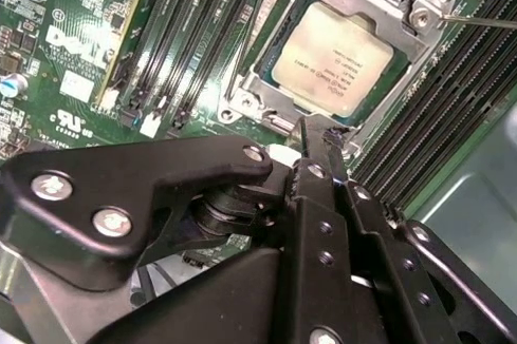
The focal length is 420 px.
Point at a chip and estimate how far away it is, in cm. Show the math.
Pixel: (332, 61)
Opposite edges: (302, 105), (359, 19)
Apparent size = sqrt((359 - 302)^2 + (105 - 19)^2) = 103 px
Physical size: about 4.4 cm
Distance from the camera = focal length * physical size / apparent size = 420 * 4.4 / 103 = 17.9 cm
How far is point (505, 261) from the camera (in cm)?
17.2
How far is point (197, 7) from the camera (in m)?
0.17
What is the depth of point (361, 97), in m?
0.19
